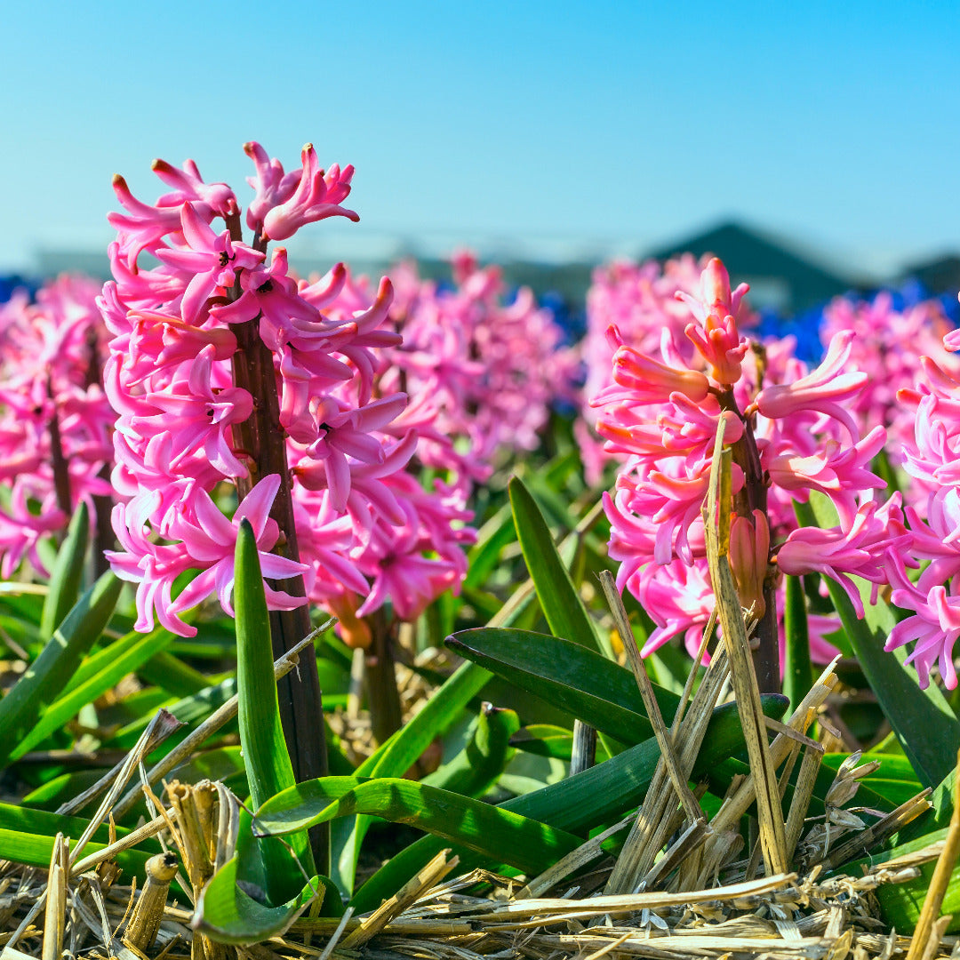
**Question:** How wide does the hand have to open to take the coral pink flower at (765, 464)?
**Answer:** 0.086 meters

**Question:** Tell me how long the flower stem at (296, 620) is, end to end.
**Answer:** 0.199 meters

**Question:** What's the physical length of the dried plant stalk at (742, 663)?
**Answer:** 0.124 meters

